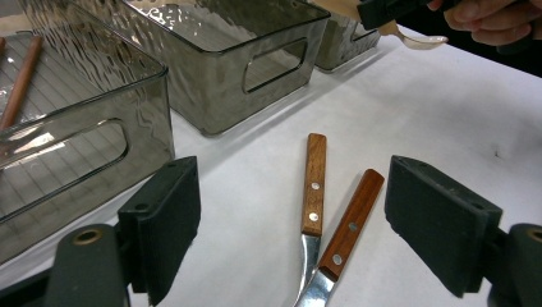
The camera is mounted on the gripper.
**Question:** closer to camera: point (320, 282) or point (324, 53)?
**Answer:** Point (320, 282)

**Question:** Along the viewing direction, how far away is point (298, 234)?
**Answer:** 184 mm

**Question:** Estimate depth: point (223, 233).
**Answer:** 176 mm

